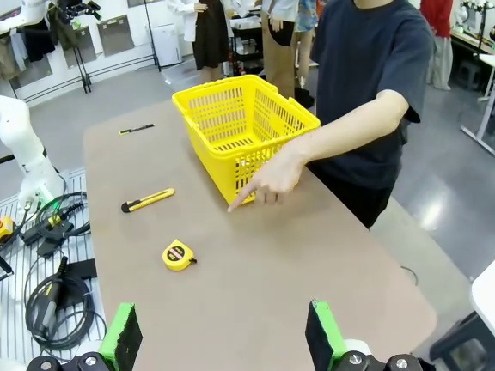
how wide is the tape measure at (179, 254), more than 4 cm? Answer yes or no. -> yes
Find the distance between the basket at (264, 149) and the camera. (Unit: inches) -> 24.2 in
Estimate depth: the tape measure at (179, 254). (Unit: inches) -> 25.3 in
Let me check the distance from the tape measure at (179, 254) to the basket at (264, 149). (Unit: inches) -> 10.9 in
